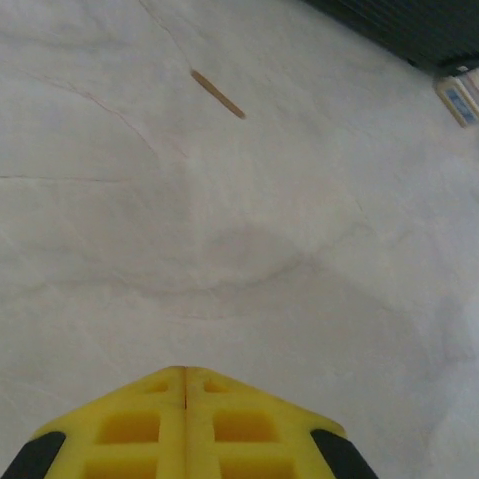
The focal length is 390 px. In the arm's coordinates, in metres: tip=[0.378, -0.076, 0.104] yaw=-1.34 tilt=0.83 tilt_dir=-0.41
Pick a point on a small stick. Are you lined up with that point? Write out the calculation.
Small stick: pixel (202, 80)
Spot straight below the gripper: (73, 357)
Offset right in the picture ≈ 0.061 m
Offset up in the picture ≈ 0.142 m
Picture right, in the arm's axes = (cos(yaw), sin(yaw)) = (cos(-1.34), sin(-1.34)) = (0.229, -0.973)
Picture up, in the arm's axes = (-sin(yaw), cos(yaw)) = (0.973, 0.229)
Move = offset right · picture right + offset up · picture up = 0.061 · (0.229, -0.973) + 0.142 · (0.973, 0.229) = (0.152, -0.027) m
Target = tip + move = (0.378, -0.076) + (0.152, -0.027) = (0.530, -0.103) m
Distance to move = √(0.152² + (-0.027)²) = 0.154 m
Lined up (within 0.02 m)? 0.154 ≥ 0.02, so no
